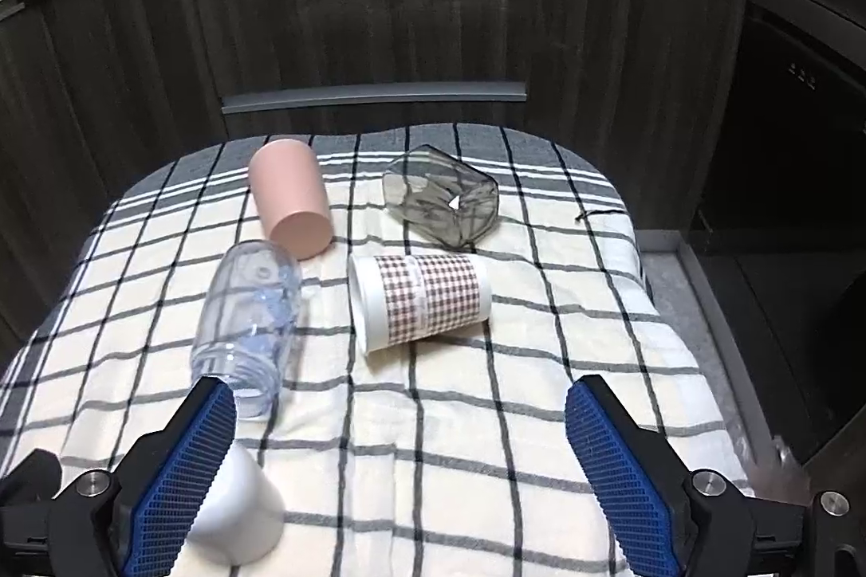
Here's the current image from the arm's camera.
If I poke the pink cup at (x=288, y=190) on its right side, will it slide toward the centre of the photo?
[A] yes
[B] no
[B] no
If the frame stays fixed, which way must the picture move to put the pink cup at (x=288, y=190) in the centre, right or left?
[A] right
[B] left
[A] right
